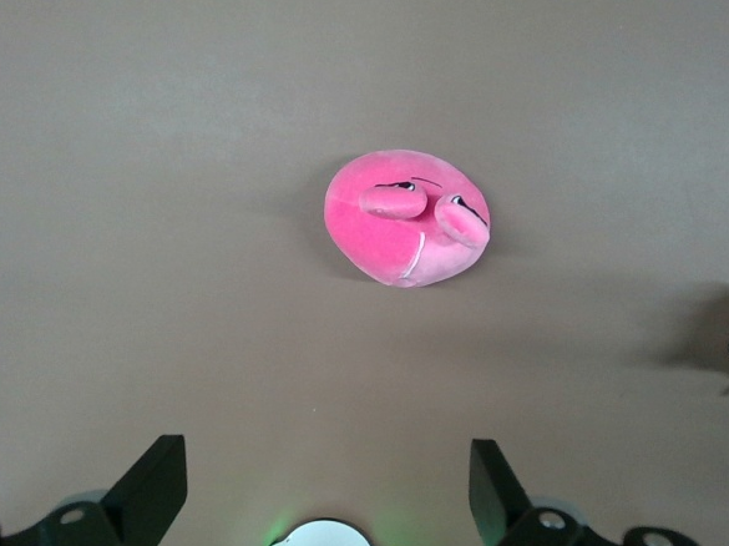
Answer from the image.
the depth at the surface at (142, 228)?
A) 63 cm
B) 161 cm
C) 101 cm
A) 63 cm
How far away from the viewer does the surface at (423, 434) sit?
A) 38 cm
B) 67 cm
C) 117 cm
D) 203 cm
B) 67 cm
How far off is the surface at (363, 284) from whoever took this picture?
A) 63 cm
B) 342 cm
C) 195 cm
D) 111 cm
A) 63 cm
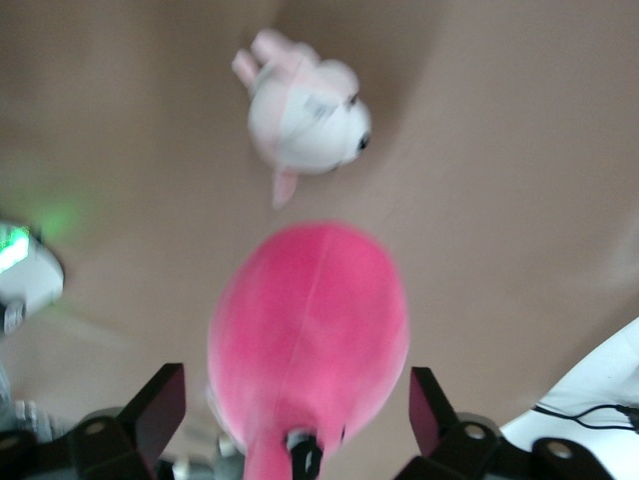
the depth at the surface at (180, 303)?
A) 113 cm
B) 77 cm
B) 77 cm
How far away from the viewer does the surface at (54, 48) sit?
A) 30 cm
B) 18 cm
C) 84 cm
D) 51 cm
D) 51 cm
How far off is the surface at (501, 381) from whoever took this picture?
A) 212 cm
B) 73 cm
C) 125 cm
B) 73 cm
